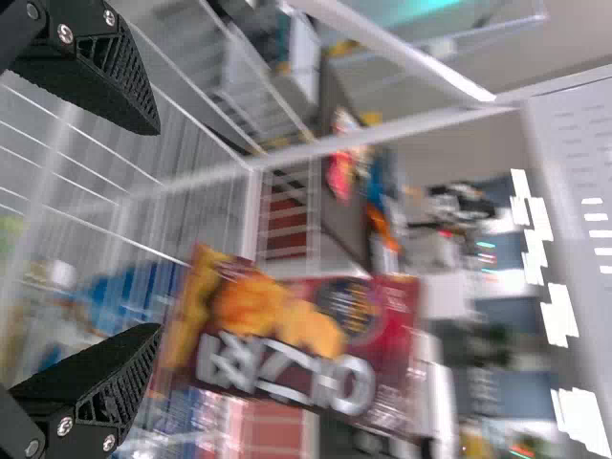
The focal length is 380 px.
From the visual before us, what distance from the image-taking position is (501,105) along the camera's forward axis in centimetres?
40.1

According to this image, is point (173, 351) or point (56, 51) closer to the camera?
point (56, 51)

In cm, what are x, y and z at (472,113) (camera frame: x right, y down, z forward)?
(17.8, -12.5, 41.1)

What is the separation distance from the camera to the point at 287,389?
1.081ft

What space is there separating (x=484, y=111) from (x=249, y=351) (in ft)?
1.141

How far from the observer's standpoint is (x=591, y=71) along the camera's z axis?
1.214ft

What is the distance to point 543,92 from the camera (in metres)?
0.383

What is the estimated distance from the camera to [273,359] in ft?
1.100

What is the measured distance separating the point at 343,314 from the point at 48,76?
0.295 metres

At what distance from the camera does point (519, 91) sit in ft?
1.299

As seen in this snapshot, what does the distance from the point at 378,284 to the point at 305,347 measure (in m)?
0.095

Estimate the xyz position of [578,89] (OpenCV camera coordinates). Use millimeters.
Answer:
(265, -137, 369)

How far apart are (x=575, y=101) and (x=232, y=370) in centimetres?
41.5

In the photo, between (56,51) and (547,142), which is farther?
(547,142)

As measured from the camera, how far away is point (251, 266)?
1.256 feet

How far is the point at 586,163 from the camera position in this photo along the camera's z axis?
342 mm

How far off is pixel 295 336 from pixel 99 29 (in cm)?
28.7

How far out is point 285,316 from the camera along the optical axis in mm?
348

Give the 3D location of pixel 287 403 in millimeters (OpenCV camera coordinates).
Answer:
(-20, 154, 329)

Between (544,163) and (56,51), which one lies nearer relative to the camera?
(56,51)
